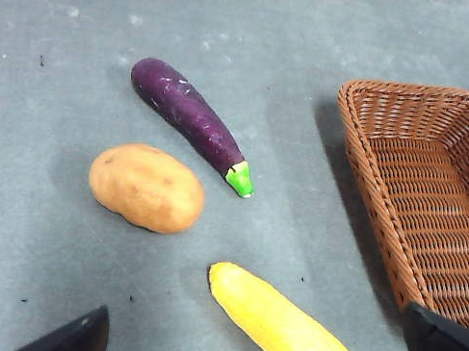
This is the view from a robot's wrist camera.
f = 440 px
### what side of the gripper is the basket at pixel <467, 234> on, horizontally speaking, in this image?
right

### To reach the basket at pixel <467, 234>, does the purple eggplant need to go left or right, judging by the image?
right

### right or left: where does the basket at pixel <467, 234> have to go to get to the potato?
left

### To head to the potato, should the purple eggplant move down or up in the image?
down

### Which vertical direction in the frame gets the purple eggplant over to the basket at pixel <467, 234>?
down

